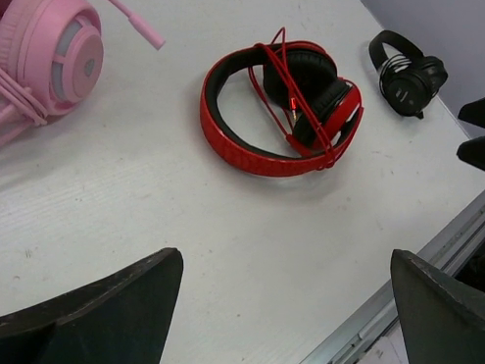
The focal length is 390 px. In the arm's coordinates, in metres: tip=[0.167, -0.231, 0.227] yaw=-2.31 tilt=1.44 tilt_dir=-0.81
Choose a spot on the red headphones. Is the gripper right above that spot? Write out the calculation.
Red headphones: pixel (302, 82)
Where the gripper would land: (167, 354)
Offset right in the picture ~ 0.085 m
Offset up in the picture ~ 0.294 m
Picture right, in the arm's axes = (cos(yaw), sin(yaw)) = (cos(-2.31), sin(-2.31)) = (-0.674, -0.739)
Picture up, in the arm's axes = (-sin(yaw), cos(yaw)) = (0.739, -0.674)
Move = offset right * picture right + offset up * picture up = 0.085 * (-0.674, -0.739) + 0.294 * (0.739, -0.674) = (0.160, -0.261) m
New position = tip + move = (0.167, -0.231) + (0.160, -0.261) = (0.327, -0.492) m
Length of the move = sqrt(0.160**2 + (-0.261)**2) = 0.306 m
Lined up (within 0.02 m)? 0.306 >= 0.02, so no
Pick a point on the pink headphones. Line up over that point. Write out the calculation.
Pink headphones: pixel (47, 46)
Where the gripper would land: (167, 354)
Offset right in the picture ~ -0.139 m
Offset up in the picture ~ 0.184 m
Picture right, in the arm's axes = (cos(yaw), sin(yaw)) = (cos(-2.31), sin(-2.31)) = (-0.674, -0.739)
Picture up, in the arm's axes = (-sin(yaw), cos(yaw)) = (0.739, -0.674)
Move = offset right * picture right + offset up * picture up = -0.139 * (-0.674, -0.739) + 0.184 * (0.739, -0.674) = (0.230, -0.021) m
New position = tip + move = (0.167, -0.231) + (0.230, -0.021) = (0.397, -0.252) m
Length of the move = sqrt(0.230**2 + (-0.021)**2) = 0.231 m
Lined up already (within 0.02 m)? 0.231 >= 0.02, so no
